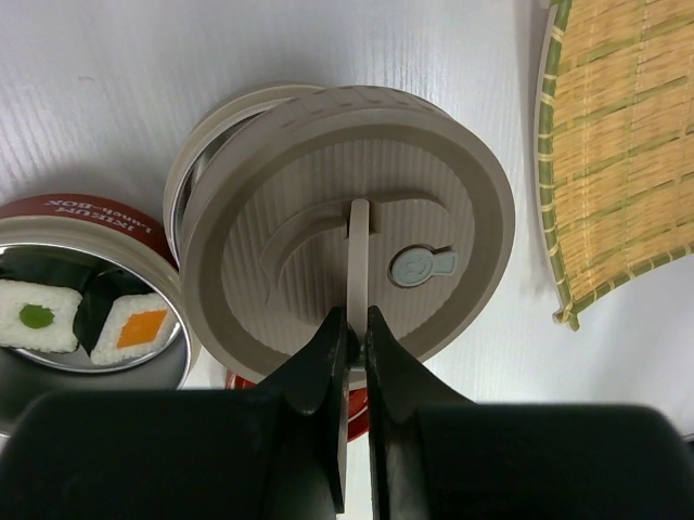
1. Depth reading at the spot at pixel x=564, y=212? (Unit: centimeters) Number only.
27.0
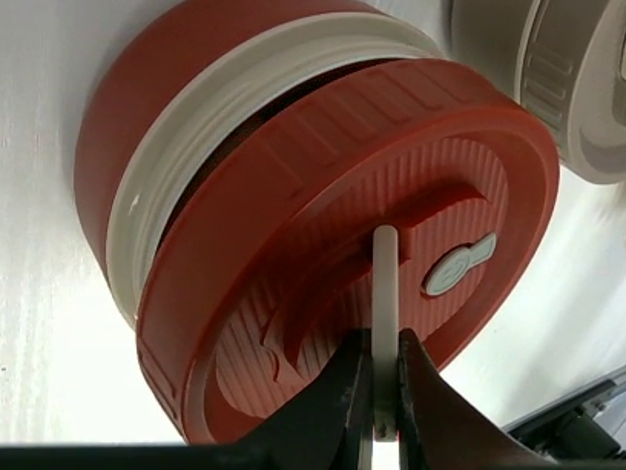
2. Depth reading at the spot at pixel x=16, y=372? (Unit: centimeters) Number only.
20.4
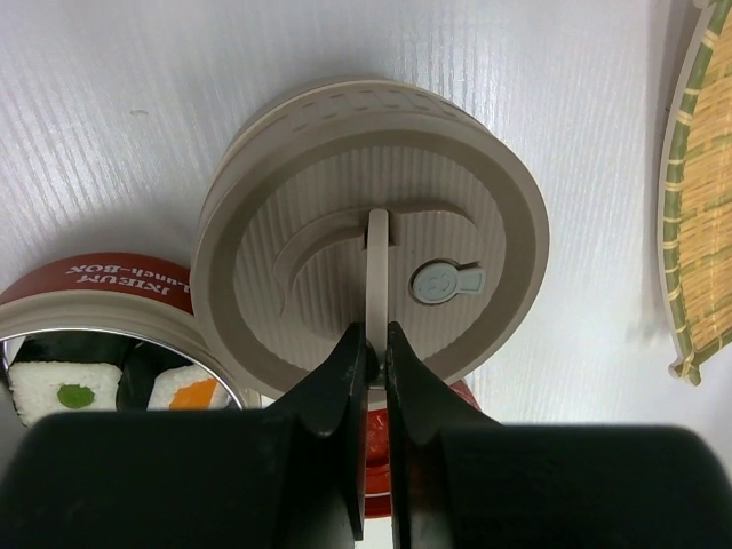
3. Depth reading at the spot at pixel x=251, y=495? (Unit: centimeters) Number only.
3.1
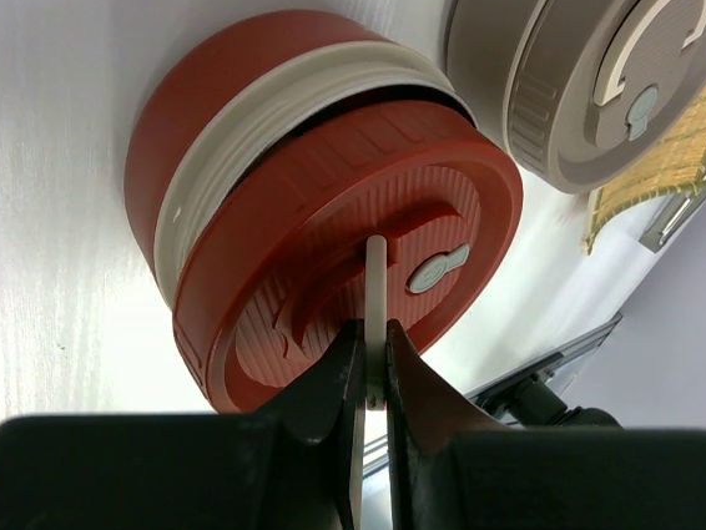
4. Depth reading at the spot at pixel x=333, y=367? (Unit: centimeters) Number only.
10.2
